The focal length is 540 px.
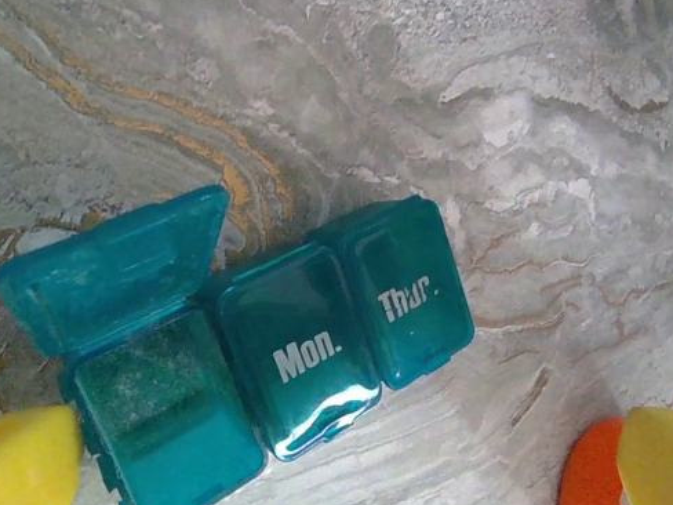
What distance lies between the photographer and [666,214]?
21.8 centimetres

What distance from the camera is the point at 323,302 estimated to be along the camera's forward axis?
113 mm

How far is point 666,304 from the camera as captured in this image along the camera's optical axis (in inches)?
8.72

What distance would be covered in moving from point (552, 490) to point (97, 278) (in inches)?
7.14

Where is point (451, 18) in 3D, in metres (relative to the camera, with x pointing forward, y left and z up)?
(0.156, -0.034, 0.069)

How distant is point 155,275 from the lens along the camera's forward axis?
77mm

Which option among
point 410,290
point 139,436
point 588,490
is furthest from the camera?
point 588,490

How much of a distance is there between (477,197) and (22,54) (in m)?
0.123

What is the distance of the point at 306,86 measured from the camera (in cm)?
13.4

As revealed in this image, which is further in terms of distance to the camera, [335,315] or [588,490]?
[588,490]

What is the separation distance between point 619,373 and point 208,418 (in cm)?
17.0

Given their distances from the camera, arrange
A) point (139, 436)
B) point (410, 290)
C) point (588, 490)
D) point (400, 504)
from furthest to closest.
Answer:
point (588, 490)
point (400, 504)
point (410, 290)
point (139, 436)

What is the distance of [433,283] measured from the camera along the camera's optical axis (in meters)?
0.127

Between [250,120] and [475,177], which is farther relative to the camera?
[475,177]

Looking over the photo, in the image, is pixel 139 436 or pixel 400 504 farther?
pixel 400 504

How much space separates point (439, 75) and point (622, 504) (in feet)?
0.476

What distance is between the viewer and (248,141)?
0.128 m

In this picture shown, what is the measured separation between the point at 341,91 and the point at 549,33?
86 mm

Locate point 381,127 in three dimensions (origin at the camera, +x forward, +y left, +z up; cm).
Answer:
(14.6, -1.2, 3.4)

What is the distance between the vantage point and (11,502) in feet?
0.247

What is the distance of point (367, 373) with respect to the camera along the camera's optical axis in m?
0.120

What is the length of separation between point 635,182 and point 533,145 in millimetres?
59

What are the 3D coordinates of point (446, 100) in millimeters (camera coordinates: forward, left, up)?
(157, -32, 45)
